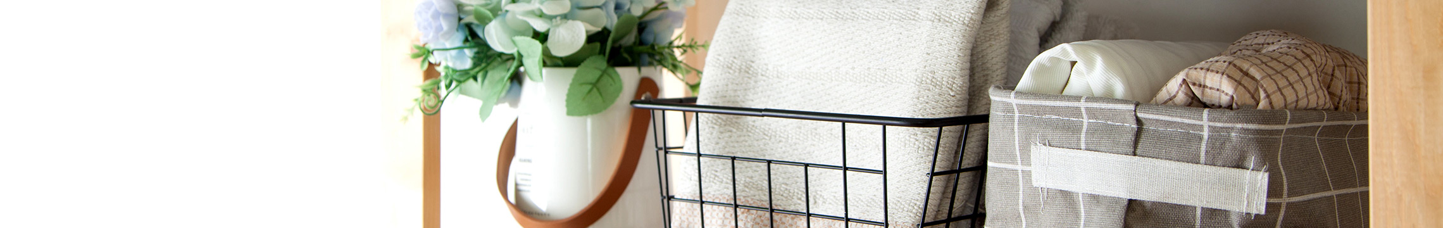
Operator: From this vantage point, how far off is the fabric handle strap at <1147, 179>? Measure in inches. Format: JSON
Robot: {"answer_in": 30.6}
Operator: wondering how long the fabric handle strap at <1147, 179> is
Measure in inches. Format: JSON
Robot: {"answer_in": 7.2}
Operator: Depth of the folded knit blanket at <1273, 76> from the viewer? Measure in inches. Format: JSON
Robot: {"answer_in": 29.7}
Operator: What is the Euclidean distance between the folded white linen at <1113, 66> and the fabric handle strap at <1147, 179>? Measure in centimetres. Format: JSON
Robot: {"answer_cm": 10.0}
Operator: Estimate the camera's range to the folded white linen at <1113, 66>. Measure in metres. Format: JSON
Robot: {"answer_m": 0.822}
